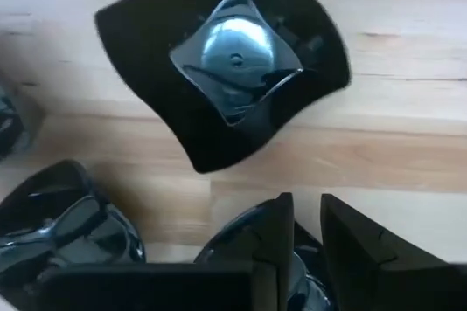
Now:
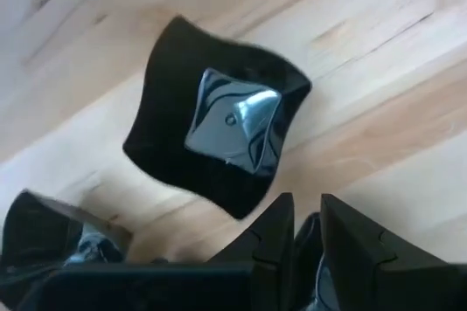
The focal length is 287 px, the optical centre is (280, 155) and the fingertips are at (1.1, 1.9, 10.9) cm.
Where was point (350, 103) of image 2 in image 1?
[357, 114]
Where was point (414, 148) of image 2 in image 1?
[385, 185]
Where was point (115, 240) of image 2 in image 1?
[23, 115]
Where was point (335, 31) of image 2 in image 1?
[385, 39]
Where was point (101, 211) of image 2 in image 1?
[12, 68]
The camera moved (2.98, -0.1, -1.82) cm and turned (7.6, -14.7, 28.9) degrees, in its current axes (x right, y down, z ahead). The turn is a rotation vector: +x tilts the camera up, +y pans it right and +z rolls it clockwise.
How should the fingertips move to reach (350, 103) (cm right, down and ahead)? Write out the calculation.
Match in image 1: (357, 114)
Lens distortion: small
Corrected for the turn = (357, 114) rotated by (-7.6, 14.7, -28.9) degrees = (414, 95)
Parallax in x = 414 - 350 = 64 px
Pixels from centre = 414 - 280 = 134 px
Depth = (focal length * move right - pixels from centre * move ahead) / parallax = (287 * 2.98 - 134 * (-1.82)) / 64 = (855.26 - (-243.88)) / 64 = 1099.14 / 64 = 17.2 cm
Right of the camera = (x - centre x) * depth / focal length = (350 - 280) * 17.2 / 287 = 4.2 cm
Down from the camera = (y - centre y) * depth / focal length = (103 - 155) * 17.2 / 287 = -3.1 cm
Offset = (right, down, depth) - fingertips = (4.2, -3.1, 17.2) - (1.1, 1.9, 10.9) = (3.1, -5.0, 6.3) cm
Between the fingers? no
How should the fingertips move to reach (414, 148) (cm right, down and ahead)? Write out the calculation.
Match in image 1: (385, 185)
Lens distortion: small
Corrected for the turn = (385, 185) rotated by (-7.6, 14.7, -28.9) degrees = (490, 146)
Parallax in x = 490 - 414 = 76 px
Pixels from centre = 490 - 280 = 210 px
Depth = (focal length * move right - pixels from centre * move ahead) / parallax = (287 * 2.98 - 210 * (-1.82)) / 76 = (855.26 - (-382.2)) / 76 = 1237.46 / 76 = 16.3 cm
Right of the camera = (x - centre x) * depth / focal length = (414 - 280) * 16.3 / 287 = 7.6 cm
Down from the camera = (y - centre y) * depth / focal length = (148 - 155) * 16.3 / 287 = -0.4 cm
Offset = (right, down, depth) - fingertips = (7.6, -0.4, 16.3) - (1.1, 1.9, 10.9) = (6.5, -2.3, 5.4) cm
Between the fingers? no
